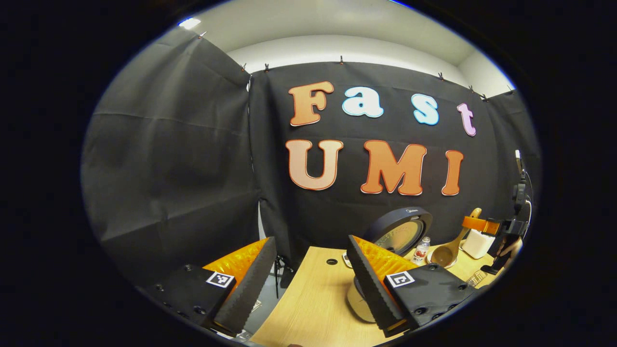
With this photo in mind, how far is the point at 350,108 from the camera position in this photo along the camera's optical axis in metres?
0.77

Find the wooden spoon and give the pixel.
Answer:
[450,248]

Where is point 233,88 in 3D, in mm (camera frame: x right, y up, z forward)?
(-460, 605, 726)

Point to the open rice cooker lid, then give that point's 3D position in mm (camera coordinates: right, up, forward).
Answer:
(402, 231), at (259, -176, 341)

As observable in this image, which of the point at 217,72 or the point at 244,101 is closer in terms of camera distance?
the point at 217,72

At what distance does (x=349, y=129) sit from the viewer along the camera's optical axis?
77.5cm

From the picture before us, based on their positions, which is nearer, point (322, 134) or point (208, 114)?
point (208, 114)

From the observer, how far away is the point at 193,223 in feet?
1.45

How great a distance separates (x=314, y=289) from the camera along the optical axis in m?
0.45

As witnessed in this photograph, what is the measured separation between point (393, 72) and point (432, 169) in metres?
0.74

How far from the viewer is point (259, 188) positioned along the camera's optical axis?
0.96 meters

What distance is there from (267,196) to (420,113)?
112.7 centimetres

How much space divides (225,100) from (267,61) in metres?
0.58

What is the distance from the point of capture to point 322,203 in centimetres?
87.1

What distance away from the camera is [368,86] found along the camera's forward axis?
723mm

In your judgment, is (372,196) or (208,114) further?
(372,196)

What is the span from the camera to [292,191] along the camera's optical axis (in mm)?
942

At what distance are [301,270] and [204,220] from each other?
1.644ft

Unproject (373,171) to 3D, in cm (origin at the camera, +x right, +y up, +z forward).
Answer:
(33.9, 2.4, 75.2)
